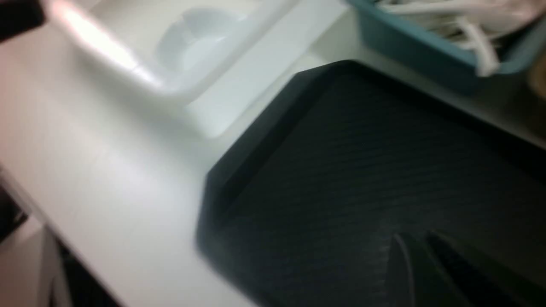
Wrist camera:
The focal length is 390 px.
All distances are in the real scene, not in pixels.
(1) Could you work out the distance between pixel <7, 155> and pixel <91, 263>?
Solution: roughly 215 mm
(2) Let me know the depth of pixel <7, 155>.
Solution: roughly 522 mm
(3) Which object, pixel <152, 201> or pixel <309, 270>, has more distance to the camera?
Solution: pixel <152, 201>
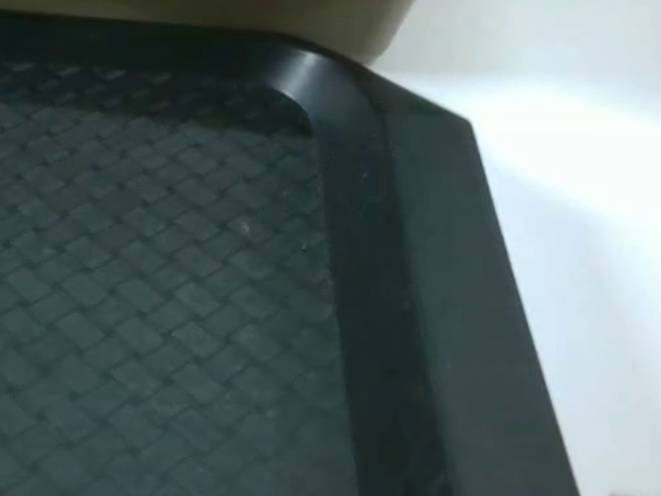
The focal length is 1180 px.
(4) Could you work out the distance between pixel <177, 251> and pixel <656, 363>?
Solution: roughly 125 mm
(5) Let me know the depth of pixel <99, 16>.
Solution: roughly 393 mm
(6) Which object, pixel <22, 255> or pixel <506, 184>, has more distance to the camera?
Solution: pixel <506, 184>
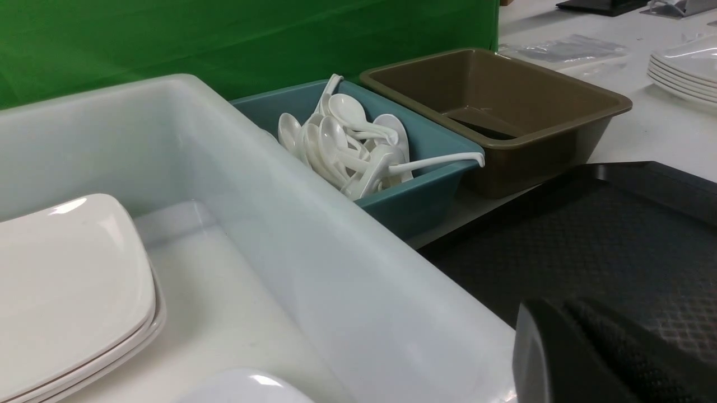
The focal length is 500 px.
(7) Could you work out the distance between pixel <326, 70> and pixel <527, 37>?
Solution: roughly 690 mm
(8) Let me know the depth of pixel <187, 42>.
Solution: roughly 579 mm
(9) Which object, pixel <326, 70> or pixel <90, 184>, has more distance to the camera?
Solution: pixel <326, 70>
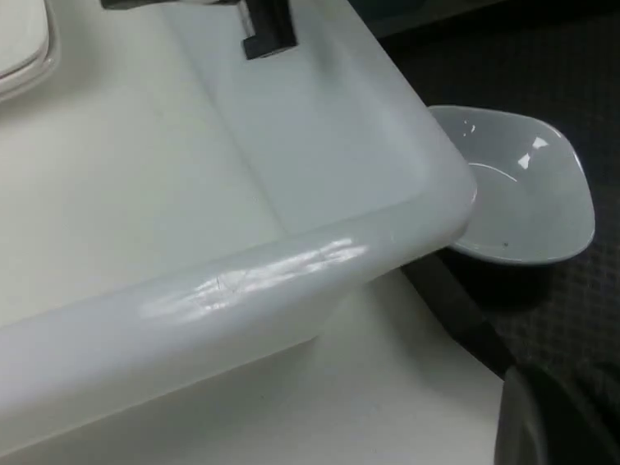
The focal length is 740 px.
(10) Could you work out the distance between pixel <265, 429> and pixel <413, 252>?
Solution: roughly 145 mm
(11) Let me know the depth of pixel <413, 252>.
Solution: roughly 317 mm
(12) Which object, pixel <57, 165> or pixel <331, 15>, has more distance to the camera?
Solution: pixel <57, 165>
